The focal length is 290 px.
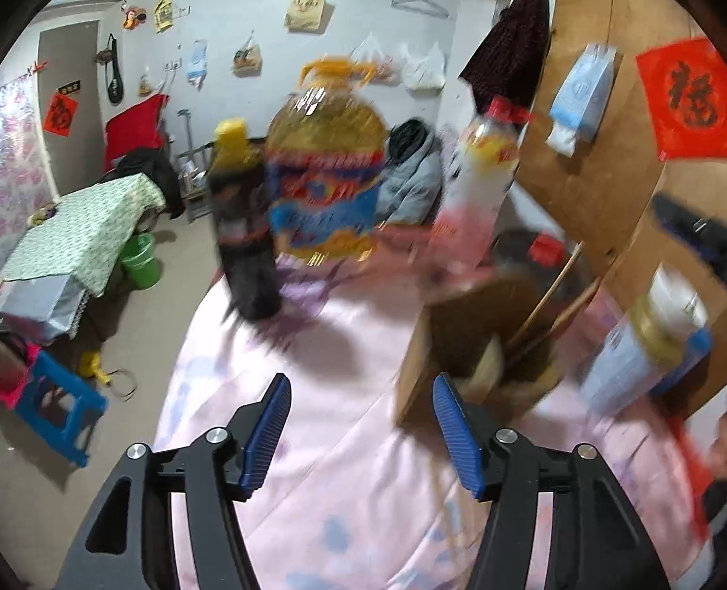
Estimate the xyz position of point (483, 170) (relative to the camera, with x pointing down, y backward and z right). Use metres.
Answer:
(-0.180, -0.368, 0.171)

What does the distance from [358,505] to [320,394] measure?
141 mm

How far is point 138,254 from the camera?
4.120ft

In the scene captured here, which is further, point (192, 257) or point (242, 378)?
point (192, 257)

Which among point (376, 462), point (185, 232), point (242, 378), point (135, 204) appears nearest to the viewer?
point (376, 462)

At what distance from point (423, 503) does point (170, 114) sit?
113.26 inches

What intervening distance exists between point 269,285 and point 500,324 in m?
0.286

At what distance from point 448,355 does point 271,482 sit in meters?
0.232

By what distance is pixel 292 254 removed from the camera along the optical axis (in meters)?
0.435

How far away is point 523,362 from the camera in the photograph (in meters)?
0.276

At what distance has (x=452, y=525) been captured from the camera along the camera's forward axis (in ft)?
0.757

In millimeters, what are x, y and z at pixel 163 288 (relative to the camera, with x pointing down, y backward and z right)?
(-50, -1393, -1148)

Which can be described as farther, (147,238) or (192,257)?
(192,257)

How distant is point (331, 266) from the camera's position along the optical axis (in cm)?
44.6

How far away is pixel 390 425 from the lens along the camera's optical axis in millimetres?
315

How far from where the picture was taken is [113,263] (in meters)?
1.072

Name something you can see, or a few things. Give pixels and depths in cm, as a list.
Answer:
- wooden utensil box [420, 362]: 23.1 cm

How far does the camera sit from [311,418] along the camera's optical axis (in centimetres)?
31.1
